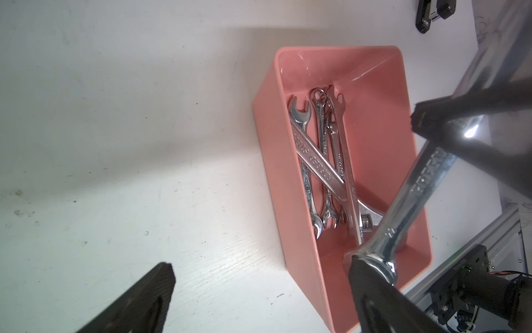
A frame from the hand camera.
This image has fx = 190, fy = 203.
fingertip approach offset of the wrench located at column 300, row 117 ... 0.179 metres
the wrench located at column 300, row 117 offset above or below gripper aim (wrist camera) ... Up: 0.029 metres
the wrench located at column 300, row 117 left-right offset relative to the gripper ... Right: 0.047 metres
